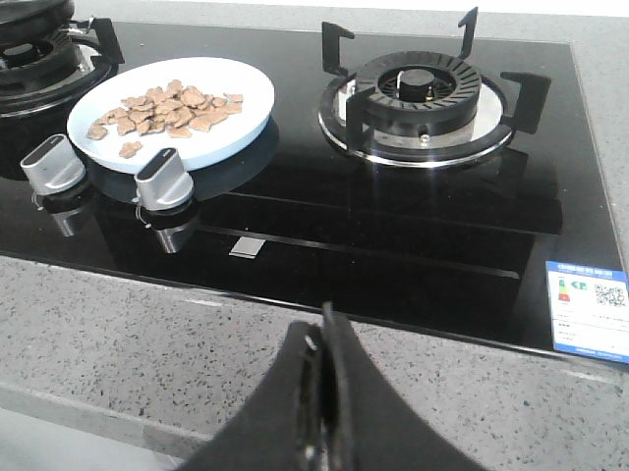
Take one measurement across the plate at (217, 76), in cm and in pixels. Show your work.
Physical span ≈ 18.2 cm
Edges: (67, 120), (271, 109)
Span in the image = √((271 − 67)² + (120 − 109)²) = 204 px
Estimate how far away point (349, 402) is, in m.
0.07
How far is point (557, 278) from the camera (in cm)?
30.1
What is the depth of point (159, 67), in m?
0.51
